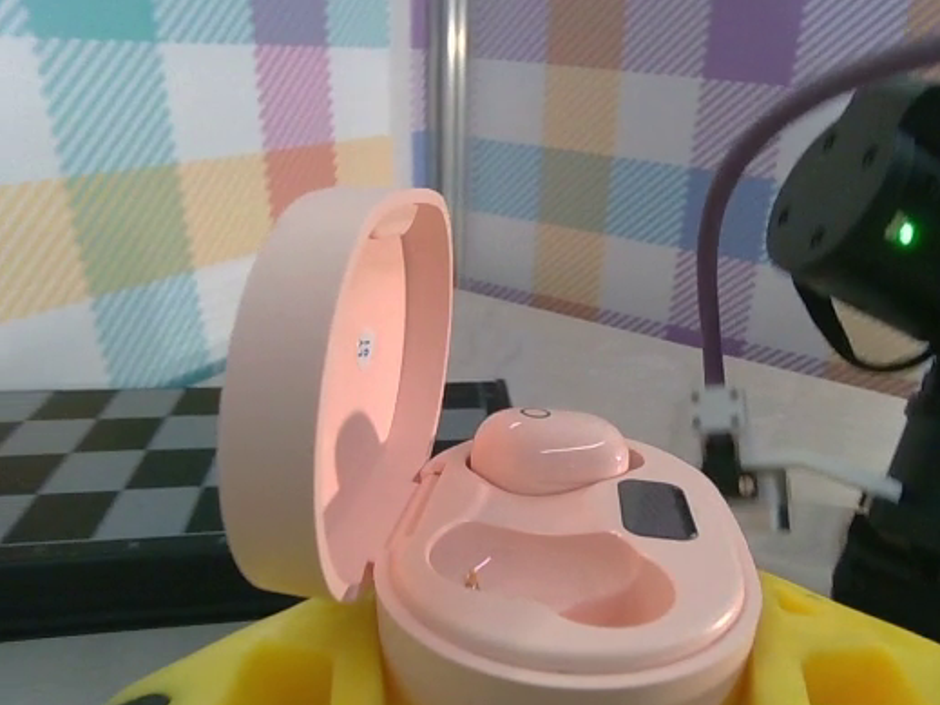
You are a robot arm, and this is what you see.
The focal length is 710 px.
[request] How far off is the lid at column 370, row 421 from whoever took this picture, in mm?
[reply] The camera is 94 mm from the lid at column 370, row 421.
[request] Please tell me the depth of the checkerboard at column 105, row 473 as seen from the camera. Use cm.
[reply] Its depth is about 38 cm.
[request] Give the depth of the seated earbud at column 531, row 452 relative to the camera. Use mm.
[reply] I'd estimate 87 mm.
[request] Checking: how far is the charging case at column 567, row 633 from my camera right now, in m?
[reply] Depth: 0.06 m.
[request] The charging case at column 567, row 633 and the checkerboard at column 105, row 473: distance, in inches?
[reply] ~16 in
